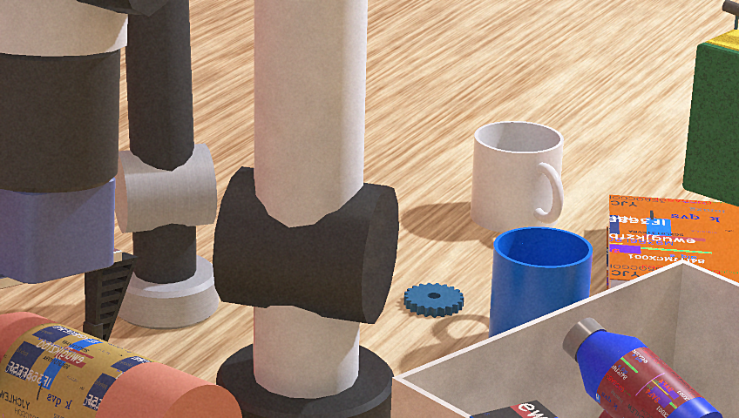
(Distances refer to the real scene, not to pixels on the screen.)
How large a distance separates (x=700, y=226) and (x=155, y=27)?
0.538 m

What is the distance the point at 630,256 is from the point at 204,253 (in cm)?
38.0

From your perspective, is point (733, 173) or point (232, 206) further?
point (232, 206)

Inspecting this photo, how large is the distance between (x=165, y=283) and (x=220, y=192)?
0.932ft

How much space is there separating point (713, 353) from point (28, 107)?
0.724 m

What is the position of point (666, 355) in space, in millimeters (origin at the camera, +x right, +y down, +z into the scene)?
(228, 113, 1513)

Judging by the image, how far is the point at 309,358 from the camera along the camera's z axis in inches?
56.73

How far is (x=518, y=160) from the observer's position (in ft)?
5.894

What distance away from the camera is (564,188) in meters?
1.930

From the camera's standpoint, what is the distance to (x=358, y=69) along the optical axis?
1.371 m

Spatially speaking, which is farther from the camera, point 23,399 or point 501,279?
point 501,279

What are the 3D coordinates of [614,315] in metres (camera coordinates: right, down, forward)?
(0.181, 0.079, 1.450)

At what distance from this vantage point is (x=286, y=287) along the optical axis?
4.625 feet

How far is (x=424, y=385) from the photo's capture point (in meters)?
1.326

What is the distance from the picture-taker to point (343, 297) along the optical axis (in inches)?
55.12

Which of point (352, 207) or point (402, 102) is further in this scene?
point (402, 102)

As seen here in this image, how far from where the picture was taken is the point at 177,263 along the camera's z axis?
162.3 centimetres
